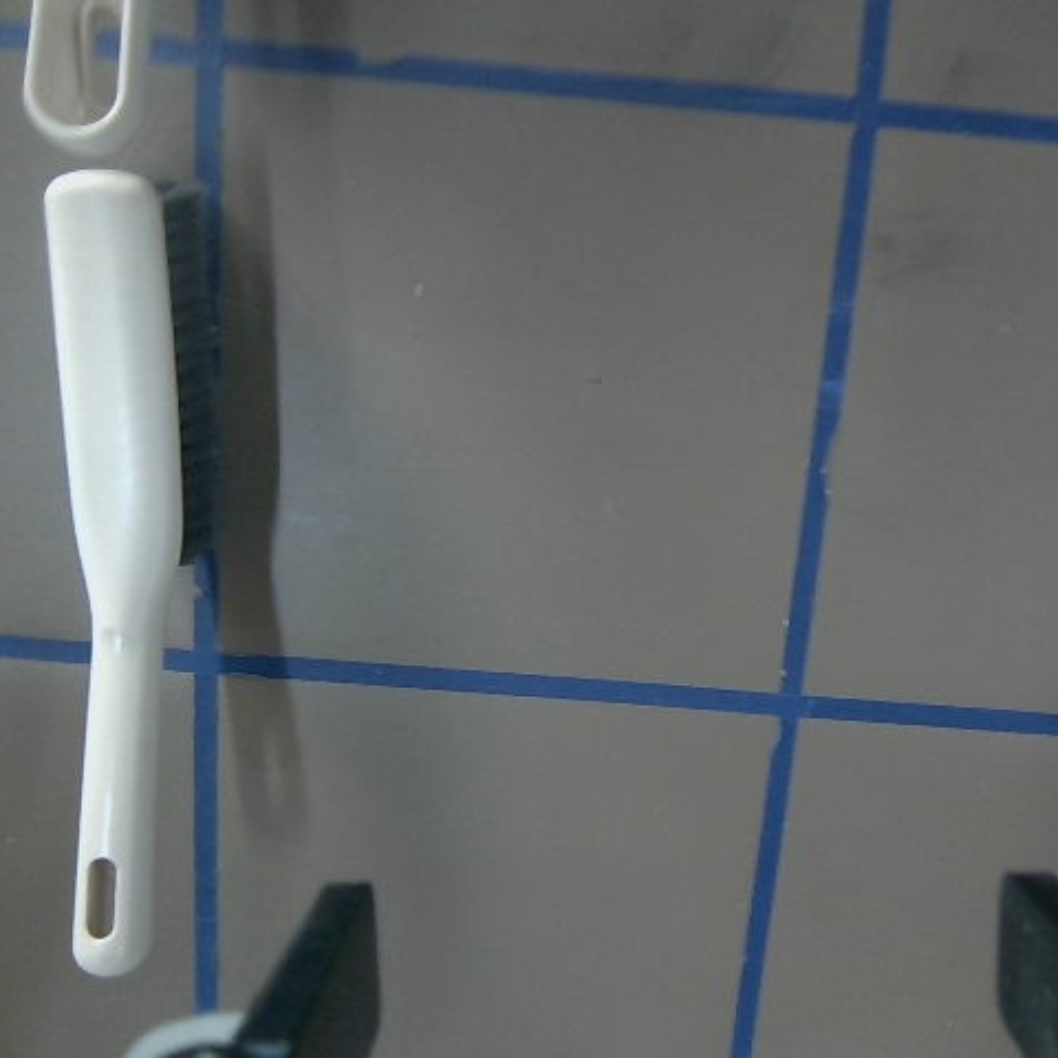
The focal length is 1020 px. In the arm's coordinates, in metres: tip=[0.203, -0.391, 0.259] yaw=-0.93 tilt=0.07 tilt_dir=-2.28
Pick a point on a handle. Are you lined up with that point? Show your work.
Handle: pixel (60, 100)
Spot straight below the gripper: (628, 570)
Error right in the image ≈ -0.206 m
Error up in the image ≈ 0.181 m
Image right, in the arm's axes = (cos(yaw), sin(yaw)) = (cos(-0.93), sin(-0.93)) = (0.598, -0.802)
Image up, in the arm's axes = (-sin(yaw), cos(yaw)) = (0.802, 0.598)
Move = error right × image right + error up × image up = -0.206 × (0.598, -0.802) + 0.181 × (0.802, 0.598) = (0.022, 0.273) m
Goal = tip + move = (0.203, -0.391) + (0.022, 0.273) = (0.225, -0.118) m
Distance to move = √(0.022² + 0.273²) = 0.274 m
Lined up (within 0.02 m)? 0.274 ≥ 0.02, so no
